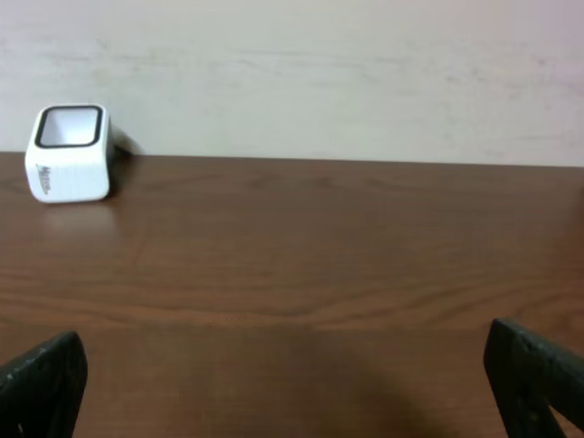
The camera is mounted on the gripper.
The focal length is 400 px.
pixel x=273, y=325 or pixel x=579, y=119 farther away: pixel x=579, y=119
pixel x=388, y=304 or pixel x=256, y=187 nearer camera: pixel x=388, y=304
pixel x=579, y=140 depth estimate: 61.8 cm
